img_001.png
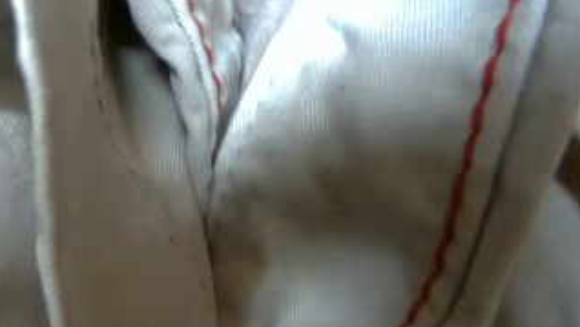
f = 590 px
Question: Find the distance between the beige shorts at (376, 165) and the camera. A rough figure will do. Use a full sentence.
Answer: The beige shorts at (376, 165) appear at a camera distance of 9cm.

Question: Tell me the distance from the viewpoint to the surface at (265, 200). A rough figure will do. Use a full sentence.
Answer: The surface at (265, 200) appears at a camera distance of 10cm.

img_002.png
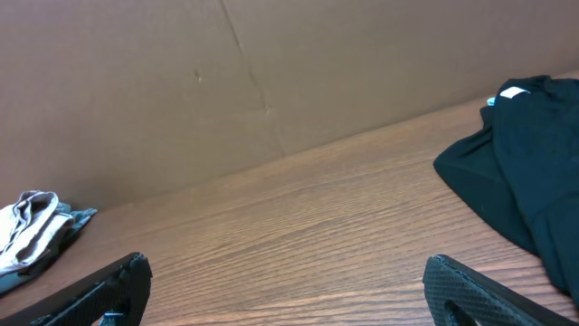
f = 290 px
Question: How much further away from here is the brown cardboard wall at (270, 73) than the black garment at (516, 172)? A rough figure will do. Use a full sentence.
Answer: Along the optical axis, the brown cardboard wall at (270, 73) lies beyond the black garment at (516, 172) by 24cm.

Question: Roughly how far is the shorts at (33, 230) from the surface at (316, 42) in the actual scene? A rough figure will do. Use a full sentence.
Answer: Taking depth into account, the shorts at (33, 230) and the surface at (316, 42) are 67cm apart.

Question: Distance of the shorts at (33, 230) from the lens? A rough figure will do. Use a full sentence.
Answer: The camera is separated from the shorts at (33, 230) by 59cm.

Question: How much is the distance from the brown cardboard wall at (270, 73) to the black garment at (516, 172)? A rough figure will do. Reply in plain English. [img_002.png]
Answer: Straight-line distance, the brown cardboard wall at (270, 73) to the black garment at (516, 172): 41cm.

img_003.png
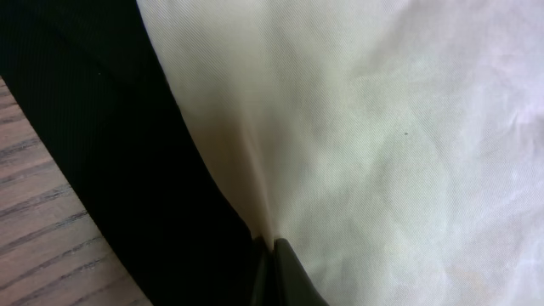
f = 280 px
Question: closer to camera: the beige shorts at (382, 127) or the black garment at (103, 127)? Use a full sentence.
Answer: Between the beige shorts at (382, 127) and the black garment at (103, 127), the one that comes first in depth is the black garment.

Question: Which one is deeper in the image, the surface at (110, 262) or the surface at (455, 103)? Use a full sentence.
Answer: Of the surface at (455, 103) and the surface at (110, 262), the more distant from the viewpoint is the surface at (455, 103).

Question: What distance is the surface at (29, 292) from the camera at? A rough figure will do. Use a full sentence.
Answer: From the viewpoint of this photo, the surface at (29, 292) is 10cm away.

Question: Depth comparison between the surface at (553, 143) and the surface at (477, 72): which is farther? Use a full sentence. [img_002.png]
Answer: Of the surface at (553, 143) and the surface at (477, 72), the more distant from the viewpoint is the surface at (477, 72).

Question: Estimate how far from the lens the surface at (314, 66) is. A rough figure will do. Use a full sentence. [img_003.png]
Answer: The estimated depth of the surface at (314, 66) from the camera is 12cm.

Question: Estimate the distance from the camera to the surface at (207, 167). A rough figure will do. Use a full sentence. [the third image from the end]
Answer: In camera coordinates, the surface at (207, 167) has a depth of 10cm.

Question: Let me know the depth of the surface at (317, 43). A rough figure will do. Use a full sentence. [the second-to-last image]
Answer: The camera's distance to the surface at (317, 43) comes out to 53cm.

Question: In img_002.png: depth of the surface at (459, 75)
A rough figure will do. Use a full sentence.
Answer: The camera is separated from the surface at (459, 75) by 55cm.

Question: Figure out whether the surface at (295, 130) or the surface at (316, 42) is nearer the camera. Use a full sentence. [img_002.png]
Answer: Of the surface at (316, 42) and the surface at (295, 130), the one in front from the camera's view is the surface at (316, 42).

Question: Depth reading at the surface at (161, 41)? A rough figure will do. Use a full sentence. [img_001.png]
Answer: From the lens, the surface at (161, 41) is about 10cm away.

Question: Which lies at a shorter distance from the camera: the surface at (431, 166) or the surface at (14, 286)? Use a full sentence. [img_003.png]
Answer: Of the two, the surface at (431, 166) and the surface at (14, 286), the one nearest the camera is the surface at (14, 286).

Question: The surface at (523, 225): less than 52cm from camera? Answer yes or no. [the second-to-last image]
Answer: Yes.

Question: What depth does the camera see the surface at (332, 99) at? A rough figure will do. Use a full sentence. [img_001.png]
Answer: The surface at (332, 99) lies at roughly 9cm from the camera.

